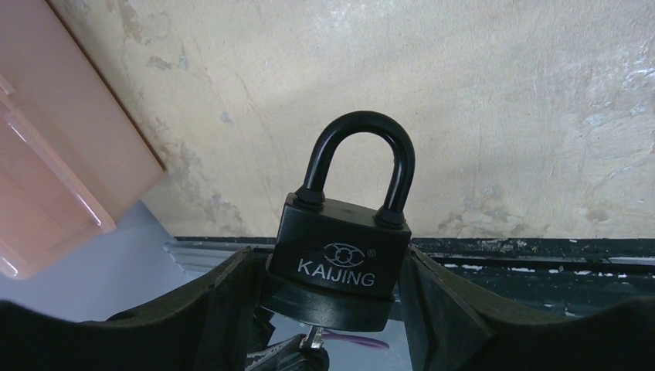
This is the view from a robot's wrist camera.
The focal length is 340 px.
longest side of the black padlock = 8.6 cm
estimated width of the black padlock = 5.0 cm
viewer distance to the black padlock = 12.9 cm
